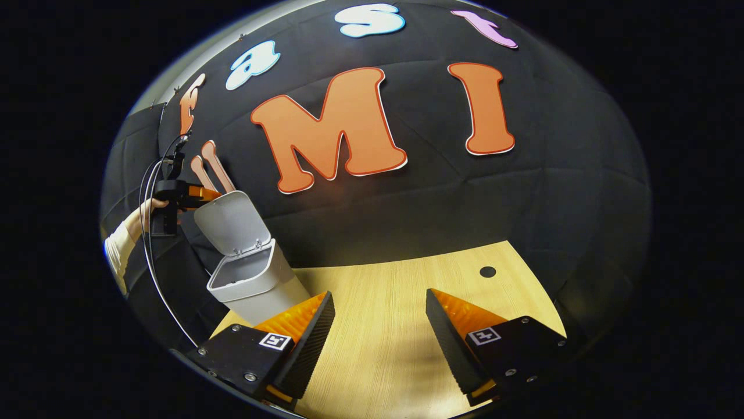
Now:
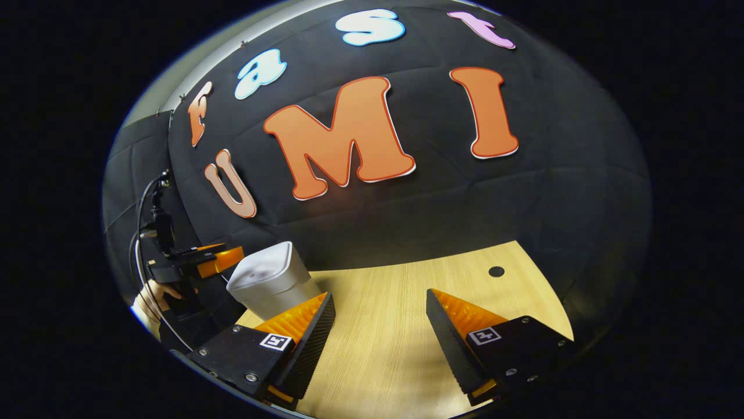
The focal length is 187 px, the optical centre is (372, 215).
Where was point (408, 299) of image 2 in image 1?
[396, 298]
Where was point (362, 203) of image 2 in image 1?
[350, 198]
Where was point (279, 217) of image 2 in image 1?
[263, 212]
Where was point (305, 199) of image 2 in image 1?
[290, 193]
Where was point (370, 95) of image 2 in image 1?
[363, 85]
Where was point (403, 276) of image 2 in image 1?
[391, 275]
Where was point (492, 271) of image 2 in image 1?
[483, 271]
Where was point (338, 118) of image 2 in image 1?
[328, 109]
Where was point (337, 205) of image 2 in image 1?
[324, 200]
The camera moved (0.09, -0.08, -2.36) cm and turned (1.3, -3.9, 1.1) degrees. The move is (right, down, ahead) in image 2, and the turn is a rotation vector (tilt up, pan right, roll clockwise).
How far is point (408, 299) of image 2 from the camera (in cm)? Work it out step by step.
Match in image 1: (396, 298)
Lens distortion: too large to triangulate
Estimated depth ≈ 49.3 cm
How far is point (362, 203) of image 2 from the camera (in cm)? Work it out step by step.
Match in image 1: (350, 198)
Lens distortion: small
Without the rotation = (350, 198) rotated by (-1.3, 3.9, -1.1) degrees = (363, 203)
Parallax in x = 363 - 362 = 1 px, too small to triangulate
Estimated depth ≈ 52.7 cm
